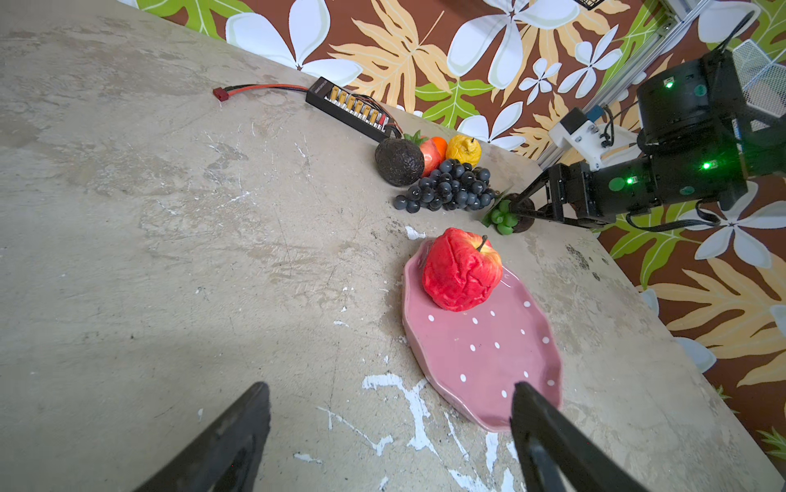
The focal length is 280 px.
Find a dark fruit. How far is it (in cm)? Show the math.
Pixel: (397, 154)
Edges: (376, 162), (424, 162)
Size in the image = 424 - 376 = 48 px
Real size ≈ 6.5 cm
Depth = focal length × real size / size in the image = 280 × 6.5 / 48 = 37.9 cm
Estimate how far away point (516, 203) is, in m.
0.398
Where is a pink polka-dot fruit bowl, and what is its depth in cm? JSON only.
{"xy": [481, 349], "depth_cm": 27.6}
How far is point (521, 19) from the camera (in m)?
0.540
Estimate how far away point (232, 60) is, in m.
0.399
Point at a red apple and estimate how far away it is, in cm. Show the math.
Pixel: (462, 272)
Edges: (426, 262), (499, 281)
Size in the image = √((499 - 426)² + (281 - 262)²) = 75 px
Real size ≈ 6.9 cm
Depth = focal length × real size / size in the image = 280 × 6.9 / 75 = 25.8 cm
